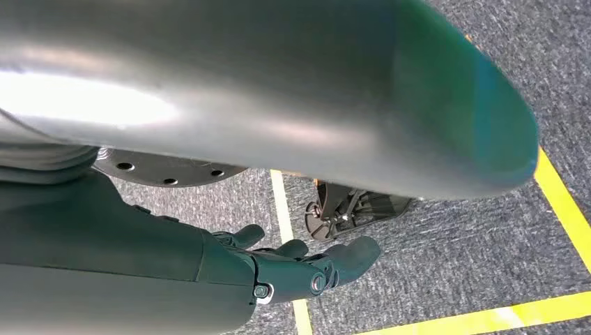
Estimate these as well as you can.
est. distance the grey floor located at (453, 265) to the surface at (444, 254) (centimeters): 2.7
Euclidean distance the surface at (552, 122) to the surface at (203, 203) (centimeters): 96.0
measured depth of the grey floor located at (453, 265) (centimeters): 63.4
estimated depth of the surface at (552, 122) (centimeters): 64.5
